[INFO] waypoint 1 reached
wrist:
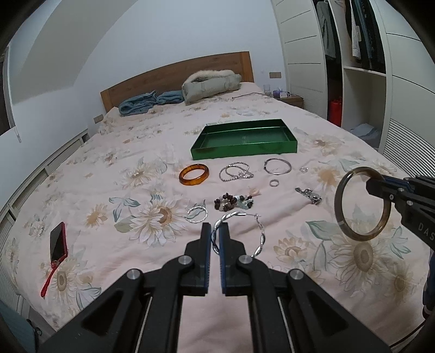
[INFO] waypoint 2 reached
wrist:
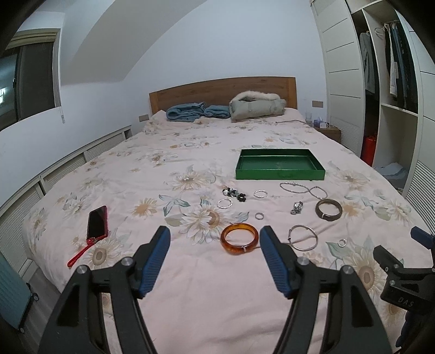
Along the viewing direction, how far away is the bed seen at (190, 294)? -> 22.8 cm.
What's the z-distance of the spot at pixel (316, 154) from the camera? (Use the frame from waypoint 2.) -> 64.6 cm.
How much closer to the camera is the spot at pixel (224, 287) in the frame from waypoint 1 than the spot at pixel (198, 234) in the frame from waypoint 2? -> 28.1 cm.
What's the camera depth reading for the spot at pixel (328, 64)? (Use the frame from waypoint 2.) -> 130.3 cm.
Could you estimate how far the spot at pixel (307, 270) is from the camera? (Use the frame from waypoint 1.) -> 18.0 cm.
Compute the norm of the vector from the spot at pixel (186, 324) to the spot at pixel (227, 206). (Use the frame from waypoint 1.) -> 21.0 cm.
